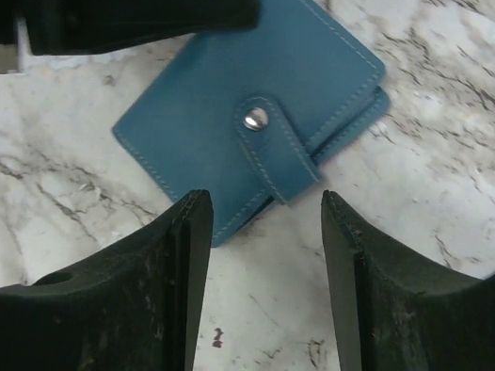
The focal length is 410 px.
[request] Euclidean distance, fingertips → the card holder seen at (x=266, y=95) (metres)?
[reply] 0.045 m
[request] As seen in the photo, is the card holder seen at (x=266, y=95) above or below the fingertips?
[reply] above
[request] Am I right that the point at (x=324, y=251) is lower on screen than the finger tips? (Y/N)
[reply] Y
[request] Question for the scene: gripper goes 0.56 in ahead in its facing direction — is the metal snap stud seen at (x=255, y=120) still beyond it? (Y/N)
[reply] Y
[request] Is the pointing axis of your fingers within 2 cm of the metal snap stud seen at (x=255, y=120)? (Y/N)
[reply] Y
